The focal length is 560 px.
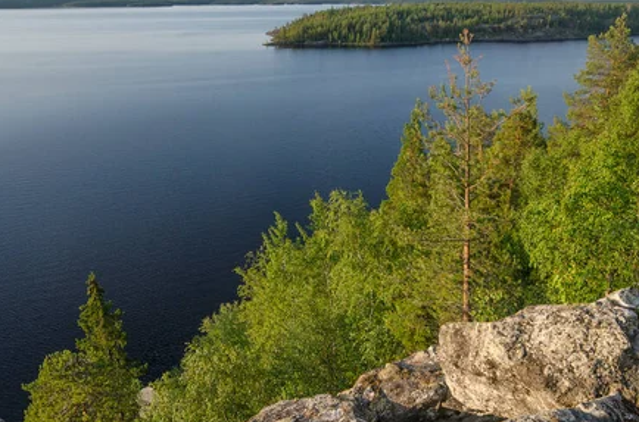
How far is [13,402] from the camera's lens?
143 ft

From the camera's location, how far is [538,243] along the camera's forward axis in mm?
20477

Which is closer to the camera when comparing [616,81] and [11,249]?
[616,81]

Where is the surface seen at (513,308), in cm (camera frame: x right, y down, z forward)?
(807, 407, 2369)

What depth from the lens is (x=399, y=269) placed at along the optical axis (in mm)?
28918

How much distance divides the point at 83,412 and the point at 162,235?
37.3 metres

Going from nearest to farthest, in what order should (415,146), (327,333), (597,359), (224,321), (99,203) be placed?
(597,359) → (327,333) → (224,321) → (415,146) → (99,203)

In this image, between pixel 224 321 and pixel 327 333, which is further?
pixel 224 321

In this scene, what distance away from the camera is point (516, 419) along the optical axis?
880 cm

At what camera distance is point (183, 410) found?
24496 millimetres

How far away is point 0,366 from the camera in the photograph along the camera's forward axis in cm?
4659

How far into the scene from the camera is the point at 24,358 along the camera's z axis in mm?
47570

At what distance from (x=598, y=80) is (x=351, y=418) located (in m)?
49.9

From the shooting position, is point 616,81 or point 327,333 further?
point 616,81

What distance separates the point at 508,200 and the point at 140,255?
39861 millimetres

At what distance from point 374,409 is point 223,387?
13.7 m

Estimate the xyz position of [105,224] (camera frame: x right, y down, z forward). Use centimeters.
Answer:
(-2602, 162, 6719)

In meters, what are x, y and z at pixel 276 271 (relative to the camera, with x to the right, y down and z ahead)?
(-3.16, 4.38, 40.50)

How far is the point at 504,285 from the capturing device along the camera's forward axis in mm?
23346

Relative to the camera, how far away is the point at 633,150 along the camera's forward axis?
23322 mm

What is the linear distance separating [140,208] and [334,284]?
44.1 metres

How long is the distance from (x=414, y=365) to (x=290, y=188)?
64124 millimetres

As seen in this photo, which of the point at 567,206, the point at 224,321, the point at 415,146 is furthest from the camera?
the point at 415,146
